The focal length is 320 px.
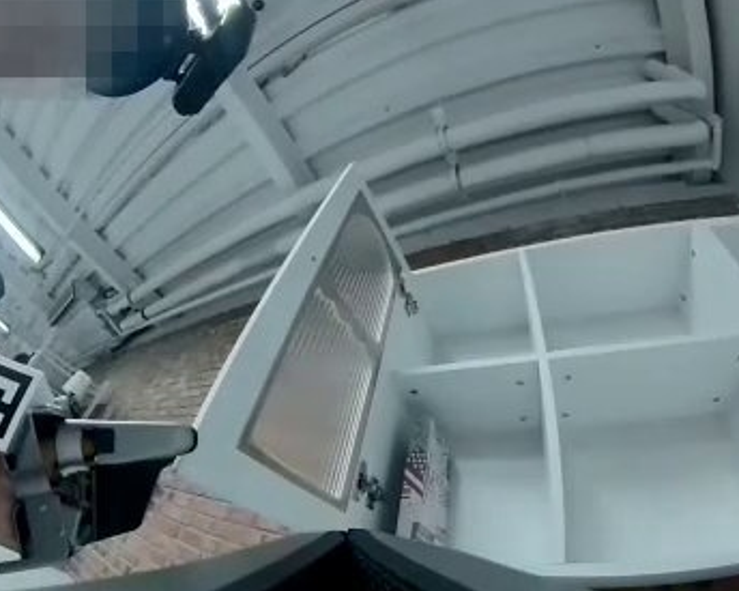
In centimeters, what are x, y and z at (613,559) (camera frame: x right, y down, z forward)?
(43.6, 42.1, 36.3)

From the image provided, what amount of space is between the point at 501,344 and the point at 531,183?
29.25 inches

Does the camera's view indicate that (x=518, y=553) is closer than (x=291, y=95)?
Yes

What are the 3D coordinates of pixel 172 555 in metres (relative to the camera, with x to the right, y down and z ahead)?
(-0.680, 0.846, 0.758)

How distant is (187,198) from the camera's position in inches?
76.91

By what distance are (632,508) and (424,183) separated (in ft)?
4.009

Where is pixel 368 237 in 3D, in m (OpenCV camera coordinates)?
(-0.002, -0.116, 0.662)

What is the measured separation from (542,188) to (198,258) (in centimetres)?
169.8

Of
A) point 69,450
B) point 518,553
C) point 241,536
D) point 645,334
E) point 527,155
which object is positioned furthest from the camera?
point 527,155

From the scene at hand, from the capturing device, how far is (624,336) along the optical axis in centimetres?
68.5

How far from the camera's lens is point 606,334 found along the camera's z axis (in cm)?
71.2

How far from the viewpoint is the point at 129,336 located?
8.820 feet

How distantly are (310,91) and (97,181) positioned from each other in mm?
1672

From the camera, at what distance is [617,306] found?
0.720m

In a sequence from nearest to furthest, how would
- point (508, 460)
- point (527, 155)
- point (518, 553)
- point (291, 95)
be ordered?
point (518, 553) < point (508, 460) < point (527, 155) < point (291, 95)

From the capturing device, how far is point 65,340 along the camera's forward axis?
9.691ft

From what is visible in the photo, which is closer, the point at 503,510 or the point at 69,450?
the point at 69,450

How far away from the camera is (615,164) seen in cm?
107.9

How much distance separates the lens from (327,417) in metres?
0.403

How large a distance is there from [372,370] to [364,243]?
0.810ft

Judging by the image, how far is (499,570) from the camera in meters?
0.063

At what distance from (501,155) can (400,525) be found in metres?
1.292

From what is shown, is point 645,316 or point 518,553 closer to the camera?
point 518,553
